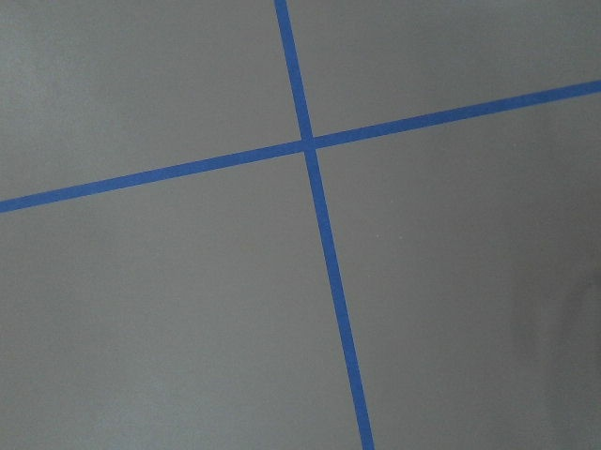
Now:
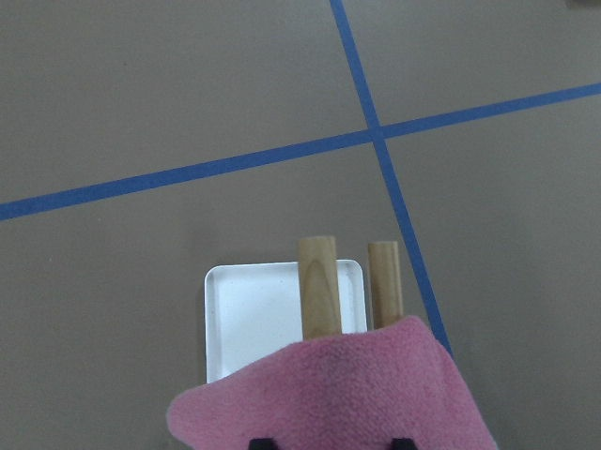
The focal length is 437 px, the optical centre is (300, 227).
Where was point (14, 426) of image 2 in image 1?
[481, 257]
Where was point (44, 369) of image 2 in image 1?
[501, 222]
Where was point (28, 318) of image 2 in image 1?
[492, 186]
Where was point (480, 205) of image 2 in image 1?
out of view
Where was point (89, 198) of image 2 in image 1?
[534, 101]
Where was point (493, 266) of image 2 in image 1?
out of view
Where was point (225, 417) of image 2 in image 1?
out of view
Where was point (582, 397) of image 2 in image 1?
out of view
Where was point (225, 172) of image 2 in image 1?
out of view
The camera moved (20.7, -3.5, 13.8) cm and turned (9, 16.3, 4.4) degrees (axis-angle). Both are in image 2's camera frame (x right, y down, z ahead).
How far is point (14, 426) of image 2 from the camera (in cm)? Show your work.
Same point in image 1: (481, 257)
Lens distortion: small
Corrected for the turn = (481, 257) rotated by (-9, -16.3, -4.4) degrees = (354, 314)
Disparity in x = 354 − 14 = 340 px
Pixels from centre = 354 − 300 = 54 px
Depth = (focal length × move right − pixels from centre × move ahead) ÷ disparity = (437 × 20.7 − 54 × 13.8) ÷ 340 = (9045.9 − 745.2) ÷ 340 = 8300.7 ÷ 340 = 24.4 cm
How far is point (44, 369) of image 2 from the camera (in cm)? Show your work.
Same point in image 1: (501, 222)
Lens distortion: small
Corrected for the turn = (501, 222) rotated by (-9, -16.3, -4.4) degrees = (367, 279)
Disparity in x = 367 − 44 = 323 px
Pixels from centre = 367 − 300 = 67 px
Depth = (focal length × move right − pixels from centre × move ahead) ÷ disparity = (437 × 20.7 − 67 × 13.8) ÷ 323 = (9045.9 − 924.6) ÷ 323 = 8121.3 ÷ 323 = 25.1 cm
